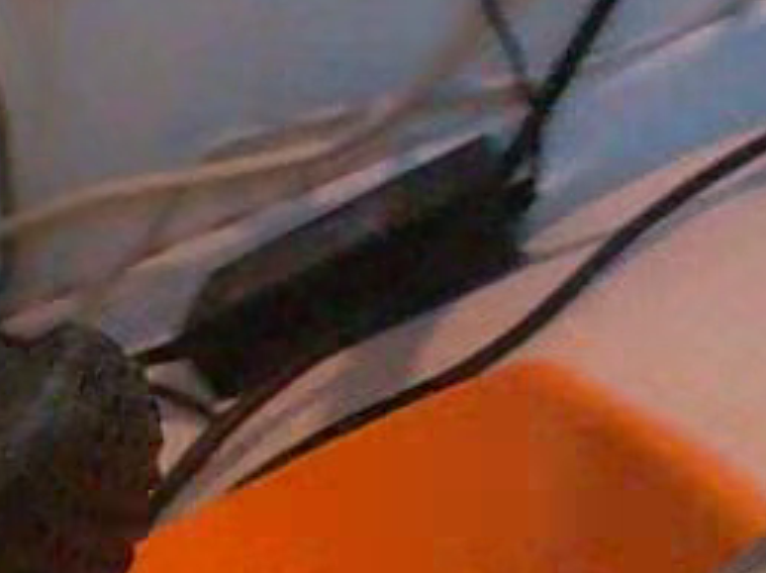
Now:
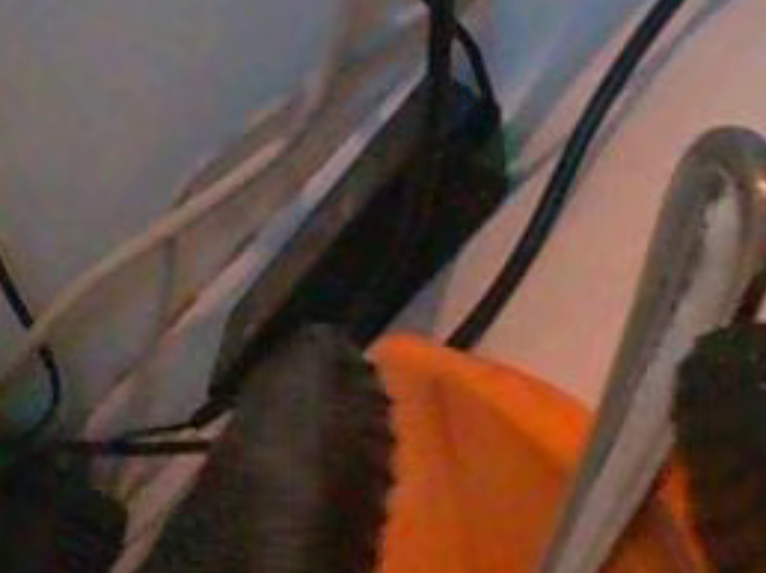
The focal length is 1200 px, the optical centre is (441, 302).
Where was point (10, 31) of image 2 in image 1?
out of view
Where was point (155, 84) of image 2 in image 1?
[234, 48]
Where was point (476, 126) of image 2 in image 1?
[511, 199]
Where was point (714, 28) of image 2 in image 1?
[754, 199]
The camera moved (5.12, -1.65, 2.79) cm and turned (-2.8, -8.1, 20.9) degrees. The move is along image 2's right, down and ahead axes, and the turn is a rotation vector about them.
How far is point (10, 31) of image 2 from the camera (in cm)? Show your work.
Match in image 1: out of view, so can't triangulate
Estimated depth ≈ 39.7 cm
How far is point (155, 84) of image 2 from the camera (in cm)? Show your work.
Match in image 1: (234, 48)
Lens distortion: small
Corrected for the turn = (234, 48) rotated by (2.8, 8.1, -20.9) degrees = (314, 53)
Shift in x = 314 - 155 = 159 px
Pixels from centre = 314 - 441 = -127 px
Depth = (focal length · move right - pixels from centre · move ahead) / shift = (1200 · 5.12 - (-127) · 2.79) / 159 = (6144 - (-354.33)) / 159 = 6498.33 / 159 = 40.9 cm
